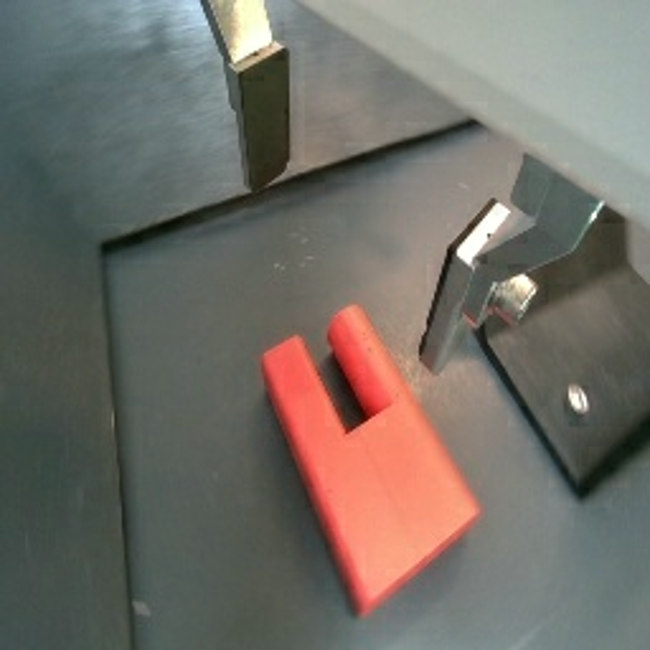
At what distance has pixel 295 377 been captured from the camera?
199 millimetres

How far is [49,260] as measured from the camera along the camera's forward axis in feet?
0.73

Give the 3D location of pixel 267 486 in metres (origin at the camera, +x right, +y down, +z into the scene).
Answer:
(-0.025, 0.059, 0.197)

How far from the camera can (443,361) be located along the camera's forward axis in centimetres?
13.3

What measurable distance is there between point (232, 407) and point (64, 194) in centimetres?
15.6

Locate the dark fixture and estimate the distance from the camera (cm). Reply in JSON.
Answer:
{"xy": [582, 387], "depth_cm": 21.7}

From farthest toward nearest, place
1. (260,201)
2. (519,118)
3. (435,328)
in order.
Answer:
1. (260,201)
2. (435,328)
3. (519,118)

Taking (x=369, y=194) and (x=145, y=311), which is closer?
(x=145, y=311)

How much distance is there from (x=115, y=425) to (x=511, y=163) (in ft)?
1.06

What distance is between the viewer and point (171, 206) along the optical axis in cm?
27.3

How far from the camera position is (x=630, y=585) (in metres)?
0.18

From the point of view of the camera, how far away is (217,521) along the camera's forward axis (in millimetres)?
189

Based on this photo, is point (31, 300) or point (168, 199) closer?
point (31, 300)

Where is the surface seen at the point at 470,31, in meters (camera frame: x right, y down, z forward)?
(0.025, -0.035, 0.063)

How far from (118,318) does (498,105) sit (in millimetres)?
238

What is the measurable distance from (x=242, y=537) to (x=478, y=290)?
0.14 metres

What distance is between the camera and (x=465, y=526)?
0.17 m

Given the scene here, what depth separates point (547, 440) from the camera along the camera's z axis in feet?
0.67
